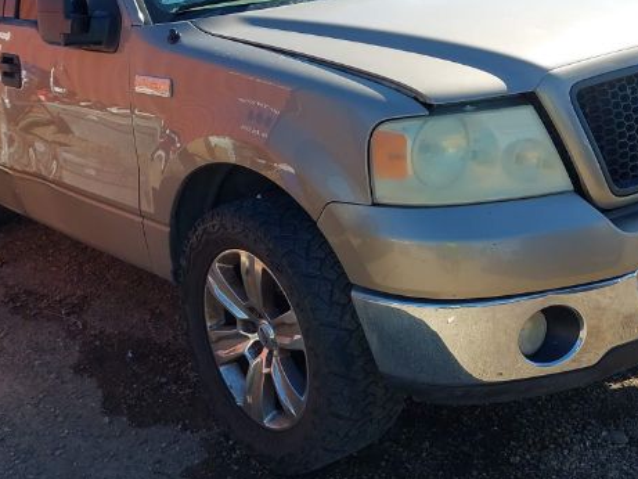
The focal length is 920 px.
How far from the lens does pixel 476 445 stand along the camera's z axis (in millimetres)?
3128

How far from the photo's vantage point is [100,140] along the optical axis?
3.55m

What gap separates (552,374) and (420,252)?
508 mm

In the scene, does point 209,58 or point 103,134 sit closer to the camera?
point 209,58

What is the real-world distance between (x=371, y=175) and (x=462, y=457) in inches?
44.3

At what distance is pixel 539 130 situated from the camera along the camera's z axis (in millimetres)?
2450

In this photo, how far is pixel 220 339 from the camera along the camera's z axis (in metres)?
3.11

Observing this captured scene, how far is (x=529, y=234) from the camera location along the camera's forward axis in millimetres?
2370

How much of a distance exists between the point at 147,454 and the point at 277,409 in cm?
57

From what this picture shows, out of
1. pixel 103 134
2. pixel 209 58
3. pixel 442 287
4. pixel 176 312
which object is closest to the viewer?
pixel 442 287

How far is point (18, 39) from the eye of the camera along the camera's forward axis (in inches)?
157

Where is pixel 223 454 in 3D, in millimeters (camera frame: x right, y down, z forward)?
(-329, 739, 3216)

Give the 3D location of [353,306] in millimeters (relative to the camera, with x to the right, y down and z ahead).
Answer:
(97, 187, 2604)

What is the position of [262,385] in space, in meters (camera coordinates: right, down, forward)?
(-0.18, 0.47, 2.99)

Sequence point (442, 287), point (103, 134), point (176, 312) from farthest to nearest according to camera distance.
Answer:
point (176, 312), point (103, 134), point (442, 287)

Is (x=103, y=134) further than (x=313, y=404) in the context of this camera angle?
Yes

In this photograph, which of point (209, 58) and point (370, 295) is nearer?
point (370, 295)

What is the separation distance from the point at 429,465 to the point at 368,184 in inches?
42.5

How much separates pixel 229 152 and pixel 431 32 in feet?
2.37

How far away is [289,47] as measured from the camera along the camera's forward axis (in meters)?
2.83

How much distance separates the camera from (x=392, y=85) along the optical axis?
2485 mm

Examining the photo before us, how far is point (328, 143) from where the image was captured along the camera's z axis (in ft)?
8.29

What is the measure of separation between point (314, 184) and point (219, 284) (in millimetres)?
636
